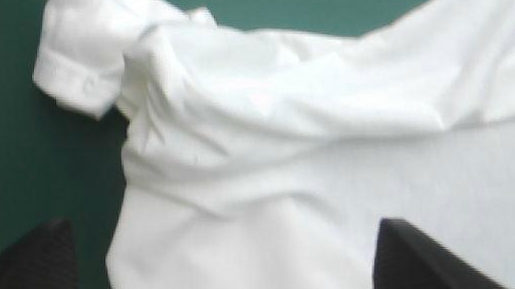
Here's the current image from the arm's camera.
What is the distance that the fingertips are from the T-shirt located at (308,168)? Answer in a sentence.
The fingertips are 20.5cm from the T-shirt located at (308,168).
